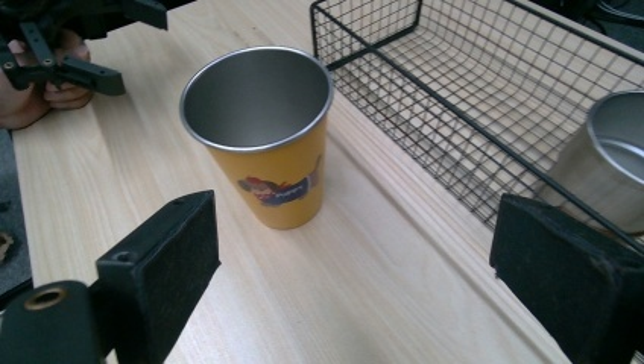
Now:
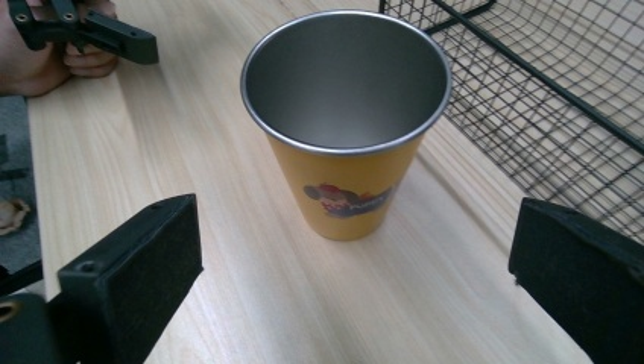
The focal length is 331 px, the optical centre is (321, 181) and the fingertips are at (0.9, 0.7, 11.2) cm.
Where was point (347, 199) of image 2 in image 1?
[270, 188]
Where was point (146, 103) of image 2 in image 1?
[118, 128]
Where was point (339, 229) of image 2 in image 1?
[277, 218]
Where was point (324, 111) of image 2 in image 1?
[251, 121]
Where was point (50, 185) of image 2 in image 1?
[36, 202]
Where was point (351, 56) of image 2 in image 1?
[270, 80]
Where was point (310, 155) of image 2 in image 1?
[236, 155]
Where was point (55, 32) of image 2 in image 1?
[36, 74]
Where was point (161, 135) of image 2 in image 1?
[132, 154]
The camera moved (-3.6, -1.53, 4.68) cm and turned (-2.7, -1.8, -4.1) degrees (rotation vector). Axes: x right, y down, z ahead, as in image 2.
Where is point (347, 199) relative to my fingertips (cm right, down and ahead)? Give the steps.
Same point in image 1: (270, 188)
Lens distortion: small
Corrected for the turn = (270, 188) rotated by (2.7, 1.8, 4.1) degrees = (281, 169)
Disparity in x = 281 − 347 = -66 px
Pixels from centre = 281 − 321 = -40 px
Depth = (focal length × move right − pixels from centre × move ahead) ÷ disparity = (331 × (-3.6) − (-40) × 4.68) ÷ (-66) = (-1191.6 − (-187.2)) ÷ (-66) = -1004.4 ÷ (-66) = 15.2 cm
Right of the camera = (x − centre x) × depth ÷ focal length = (347 − 321) × 15.2 ÷ 331 = 1.2 cm
Down from the camera = (y − centre y) × depth ÷ focal length = (199 − 181) × 15.2 ÷ 331 = 0.8 cm
From the fingertips = (right, down, depth) − fingertips = (1.2, 0.8, 15.2) − (0.9, 0.7, 11.2) = (0.3, 0.1, 4.0) cm
Between the fingers? no
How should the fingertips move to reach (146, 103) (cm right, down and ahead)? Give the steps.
Same point in image 1: (118, 128)
Lens distortion: small, but the shift is too small to rely on once the turn is undone
Estimated depth ≈ 29.0 cm
Right of the camera = (x − centre x) × depth ÷ focal length = (146 − 321) × 29.0 ÷ 331 = -15.3 cm
Down from the camera = (y − centre y) × depth ÷ focal length = (103 − 181) × 29.0 ÷ 331 = -6.8 cm
From the fingertips = (right, down, depth) − fingertips = (-15.3, -6.8, 29.0) − (0.9, 0.7, 11.2) = (-16.2, -7.5, 17.8) cm
Between the fingers? no
